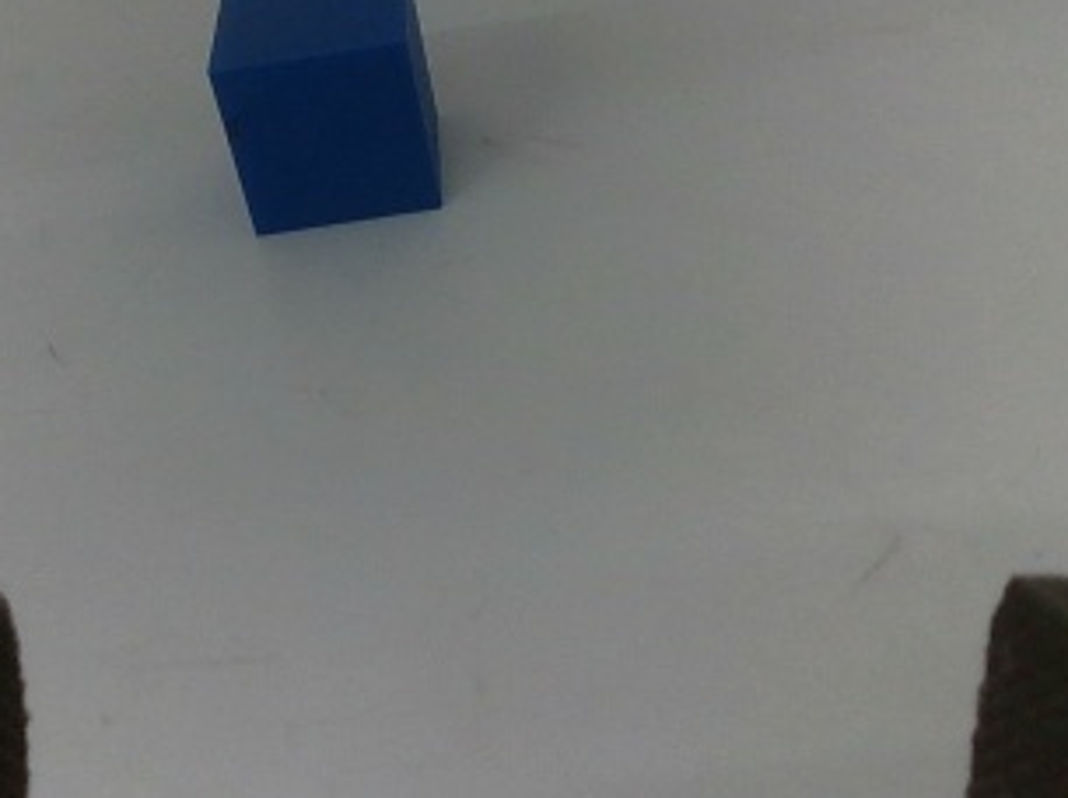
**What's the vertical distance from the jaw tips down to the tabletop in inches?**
5 inches.

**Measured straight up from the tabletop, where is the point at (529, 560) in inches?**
0 inches.

